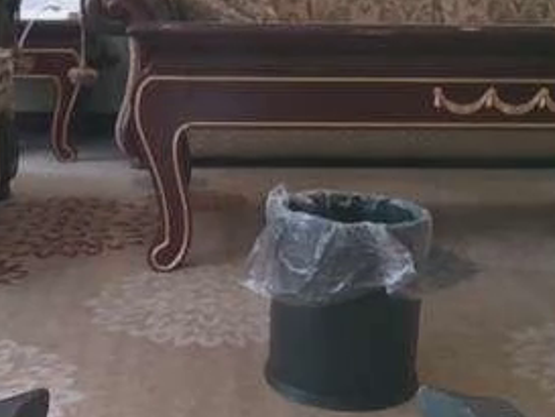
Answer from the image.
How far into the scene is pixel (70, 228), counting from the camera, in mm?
approximately 1972 mm
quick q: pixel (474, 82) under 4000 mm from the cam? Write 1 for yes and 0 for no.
1
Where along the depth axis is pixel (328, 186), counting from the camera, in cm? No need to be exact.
approximately 257 cm
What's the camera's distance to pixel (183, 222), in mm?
approximately 1654 mm
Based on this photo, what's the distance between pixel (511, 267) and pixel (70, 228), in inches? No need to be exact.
approximately 41 in
